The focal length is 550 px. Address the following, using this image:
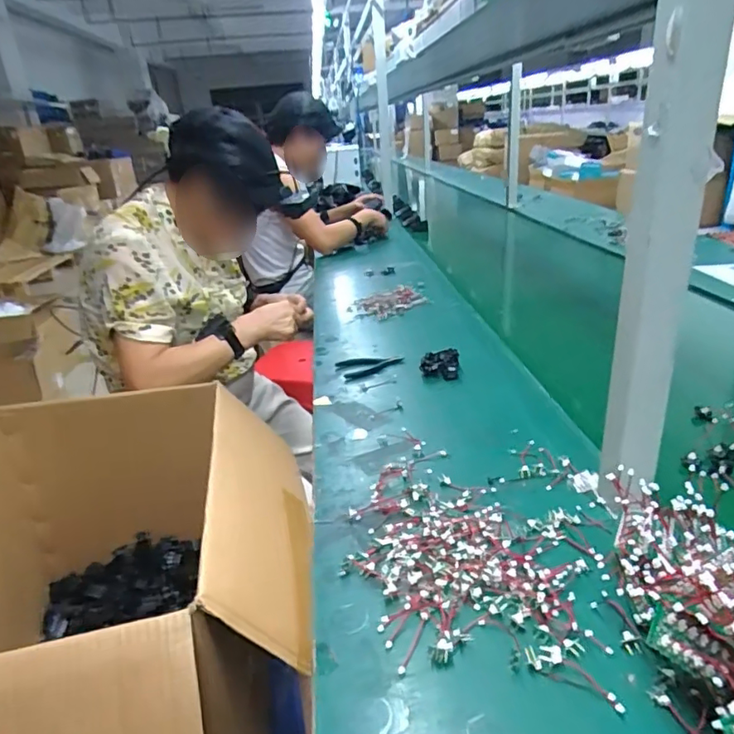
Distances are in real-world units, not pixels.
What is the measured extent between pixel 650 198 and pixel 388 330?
707 millimetres

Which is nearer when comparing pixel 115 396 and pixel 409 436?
pixel 409 436

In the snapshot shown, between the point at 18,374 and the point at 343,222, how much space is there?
1473 millimetres

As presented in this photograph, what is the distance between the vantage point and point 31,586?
3.315ft

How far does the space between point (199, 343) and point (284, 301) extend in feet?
0.64

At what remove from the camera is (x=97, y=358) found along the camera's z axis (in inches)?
43.80

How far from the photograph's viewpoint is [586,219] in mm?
1829

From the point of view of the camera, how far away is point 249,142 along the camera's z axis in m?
0.97

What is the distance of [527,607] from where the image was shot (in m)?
0.46

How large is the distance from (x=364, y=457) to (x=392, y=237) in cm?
122.4

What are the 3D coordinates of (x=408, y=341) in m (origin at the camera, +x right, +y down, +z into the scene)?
(0.079, -0.048, 1.033)

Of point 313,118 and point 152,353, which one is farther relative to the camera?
point 313,118

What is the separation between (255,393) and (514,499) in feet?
2.88

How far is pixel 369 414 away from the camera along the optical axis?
786mm

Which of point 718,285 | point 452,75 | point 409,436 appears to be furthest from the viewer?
point 452,75

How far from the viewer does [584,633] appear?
42.3 centimetres

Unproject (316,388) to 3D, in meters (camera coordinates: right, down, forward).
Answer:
(-0.085, 0.036, 0.926)

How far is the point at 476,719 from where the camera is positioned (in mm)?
382

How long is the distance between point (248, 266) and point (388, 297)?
844 millimetres

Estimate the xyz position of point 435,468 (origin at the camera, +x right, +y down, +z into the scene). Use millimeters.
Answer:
(82, 121, 652)

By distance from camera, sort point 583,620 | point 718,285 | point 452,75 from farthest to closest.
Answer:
point 452,75
point 718,285
point 583,620

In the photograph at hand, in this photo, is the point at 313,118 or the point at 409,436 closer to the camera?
the point at 409,436

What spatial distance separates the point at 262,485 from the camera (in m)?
0.80
